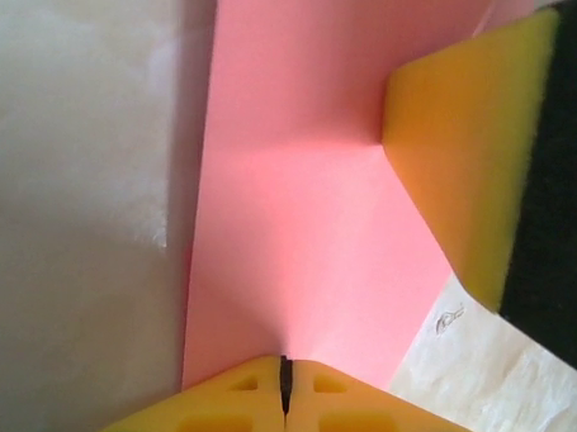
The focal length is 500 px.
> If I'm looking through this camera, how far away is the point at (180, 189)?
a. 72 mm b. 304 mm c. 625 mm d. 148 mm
a. 72 mm
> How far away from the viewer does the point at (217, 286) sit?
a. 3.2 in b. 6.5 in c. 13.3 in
a. 3.2 in
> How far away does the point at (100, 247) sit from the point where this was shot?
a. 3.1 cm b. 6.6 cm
b. 6.6 cm
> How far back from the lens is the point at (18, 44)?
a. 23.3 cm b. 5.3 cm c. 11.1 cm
b. 5.3 cm
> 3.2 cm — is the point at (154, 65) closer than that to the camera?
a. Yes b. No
b. No
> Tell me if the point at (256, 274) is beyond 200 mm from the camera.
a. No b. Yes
a. No
